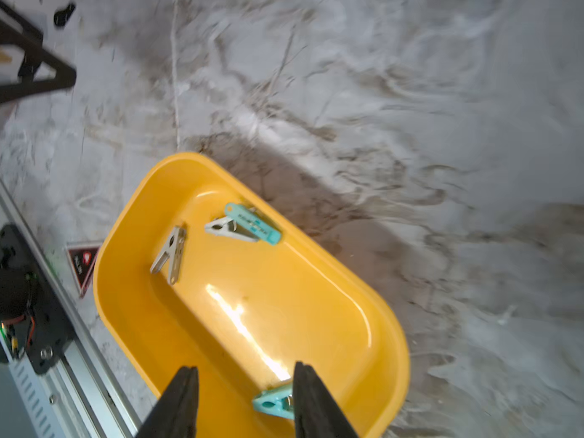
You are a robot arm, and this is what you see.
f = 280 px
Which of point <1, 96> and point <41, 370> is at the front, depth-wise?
I'd say point <1, 96>.
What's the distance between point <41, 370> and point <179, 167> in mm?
~299 millimeters
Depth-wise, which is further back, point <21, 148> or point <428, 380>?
I'd go with point <21, 148>.
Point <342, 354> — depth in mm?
That's 247 millimeters.
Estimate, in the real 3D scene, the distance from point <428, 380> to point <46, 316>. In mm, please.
My estimate is 413 millimeters.
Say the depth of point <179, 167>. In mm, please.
It's roughly 245 millimeters from the lens.
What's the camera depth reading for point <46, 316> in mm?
The camera is 308 millimeters from point <46, 316>.
